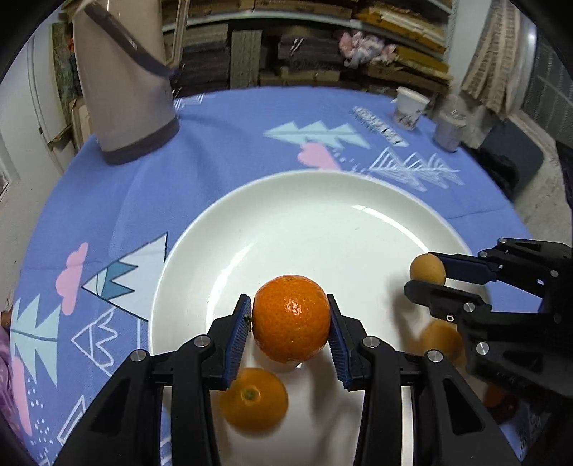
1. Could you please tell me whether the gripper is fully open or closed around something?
The gripper is closed around a round orange object.
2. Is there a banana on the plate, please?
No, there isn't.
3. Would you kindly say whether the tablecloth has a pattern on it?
Yes, the tablecloth has a pattern on it.
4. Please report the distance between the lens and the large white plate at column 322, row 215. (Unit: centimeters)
19.5 centimetres
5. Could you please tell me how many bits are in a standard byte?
Eight bits.
